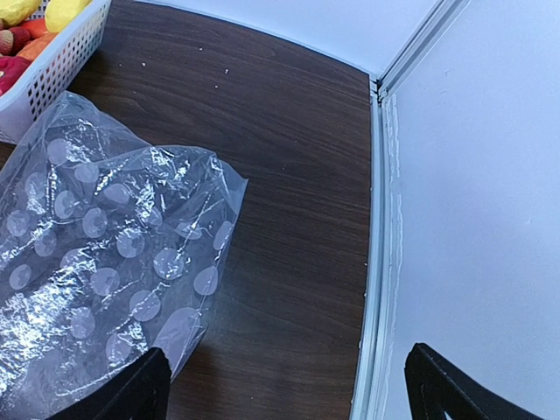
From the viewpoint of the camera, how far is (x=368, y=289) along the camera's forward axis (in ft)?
0.981

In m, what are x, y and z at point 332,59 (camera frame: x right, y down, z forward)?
(0.081, -0.250, 0.454)

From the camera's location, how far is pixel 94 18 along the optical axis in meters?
0.240

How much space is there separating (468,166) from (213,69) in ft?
1.098

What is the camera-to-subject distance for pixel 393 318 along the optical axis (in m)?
0.294

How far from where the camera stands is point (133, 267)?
22.2cm

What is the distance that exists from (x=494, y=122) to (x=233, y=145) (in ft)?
0.937

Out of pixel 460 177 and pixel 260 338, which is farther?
pixel 460 177

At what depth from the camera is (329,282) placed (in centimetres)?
28.9

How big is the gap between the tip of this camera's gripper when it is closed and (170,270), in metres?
0.167

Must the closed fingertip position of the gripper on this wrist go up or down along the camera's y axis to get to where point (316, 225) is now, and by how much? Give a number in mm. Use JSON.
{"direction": "up", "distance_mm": 37}

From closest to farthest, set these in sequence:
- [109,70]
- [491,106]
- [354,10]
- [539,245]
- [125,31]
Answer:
[539,245] → [491,106] → [109,70] → [125,31] → [354,10]

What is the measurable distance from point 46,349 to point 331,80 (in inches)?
19.00

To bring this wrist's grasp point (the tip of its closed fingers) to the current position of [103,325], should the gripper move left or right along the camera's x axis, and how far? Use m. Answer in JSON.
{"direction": "left", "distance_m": 0.147}

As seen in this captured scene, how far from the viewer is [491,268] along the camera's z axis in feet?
0.697

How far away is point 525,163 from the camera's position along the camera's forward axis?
0.201m

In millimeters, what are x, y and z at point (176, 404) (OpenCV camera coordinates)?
(-89, 162, 197)

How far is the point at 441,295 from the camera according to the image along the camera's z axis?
0.258 meters

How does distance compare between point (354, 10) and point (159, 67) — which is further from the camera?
point (354, 10)

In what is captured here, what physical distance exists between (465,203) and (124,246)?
1.072 ft

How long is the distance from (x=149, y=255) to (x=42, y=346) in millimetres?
126

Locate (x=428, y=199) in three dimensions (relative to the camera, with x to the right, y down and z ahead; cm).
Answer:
(17.3, -1.1, 32.9)

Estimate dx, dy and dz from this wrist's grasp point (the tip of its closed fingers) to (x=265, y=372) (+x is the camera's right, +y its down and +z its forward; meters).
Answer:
(-0.018, 0.089, 0.141)

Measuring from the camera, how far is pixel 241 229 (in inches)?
11.13

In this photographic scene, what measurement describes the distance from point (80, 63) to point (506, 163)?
48.6 cm

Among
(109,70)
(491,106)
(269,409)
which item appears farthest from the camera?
(109,70)

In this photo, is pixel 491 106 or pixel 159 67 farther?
pixel 159 67
